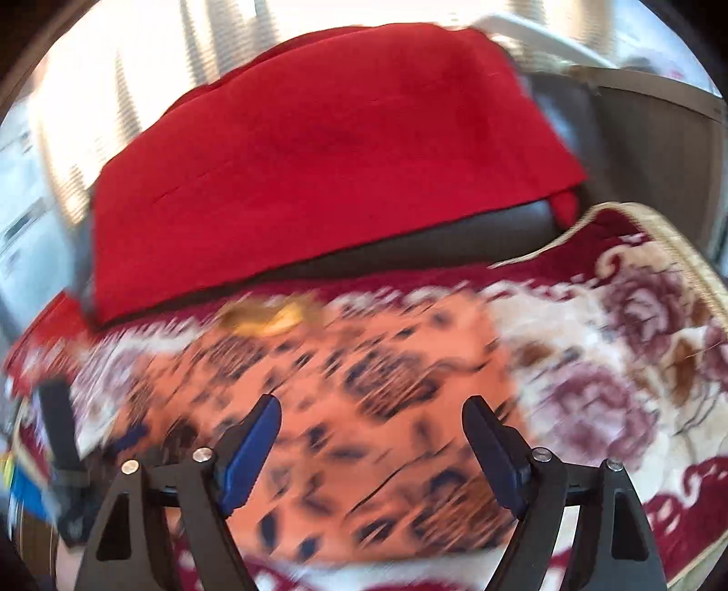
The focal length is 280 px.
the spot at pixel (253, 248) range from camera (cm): 44
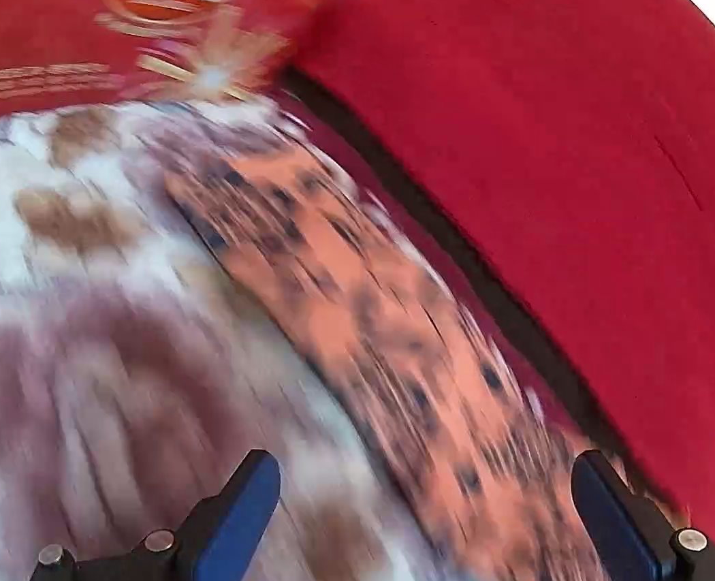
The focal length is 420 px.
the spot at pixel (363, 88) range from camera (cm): 39
